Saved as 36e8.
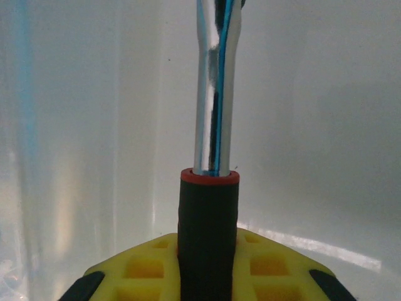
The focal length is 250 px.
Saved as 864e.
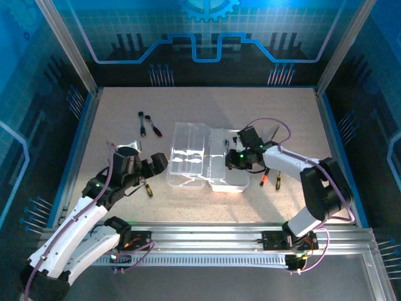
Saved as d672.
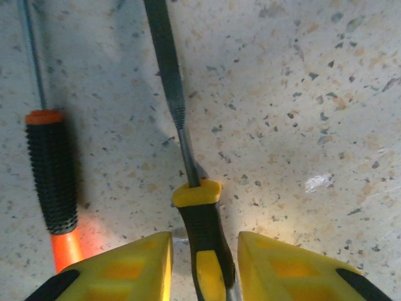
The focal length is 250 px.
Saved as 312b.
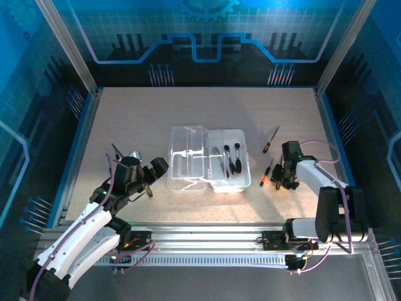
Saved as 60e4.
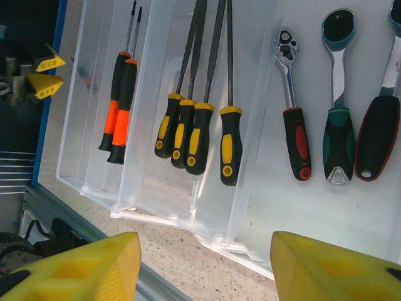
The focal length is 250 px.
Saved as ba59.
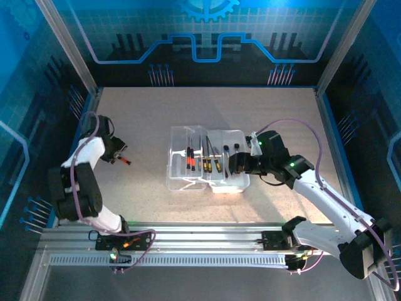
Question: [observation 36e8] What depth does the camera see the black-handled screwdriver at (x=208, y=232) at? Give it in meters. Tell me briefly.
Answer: It's about 0.066 metres away.

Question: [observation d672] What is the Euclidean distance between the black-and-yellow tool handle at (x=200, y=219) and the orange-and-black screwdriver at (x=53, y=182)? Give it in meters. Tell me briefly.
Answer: Looks like 0.054 metres.

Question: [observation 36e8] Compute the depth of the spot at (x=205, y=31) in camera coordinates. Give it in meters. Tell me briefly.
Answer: It's about 0.065 metres away.

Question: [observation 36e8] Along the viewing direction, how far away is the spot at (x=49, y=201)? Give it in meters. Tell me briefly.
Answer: I'd estimate 0.231 metres.

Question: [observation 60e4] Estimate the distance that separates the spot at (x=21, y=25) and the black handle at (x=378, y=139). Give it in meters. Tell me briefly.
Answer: Roughly 0.776 metres.

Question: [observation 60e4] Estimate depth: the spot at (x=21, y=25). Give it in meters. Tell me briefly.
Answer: The camera is 0.602 metres from the spot at (x=21, y=25).

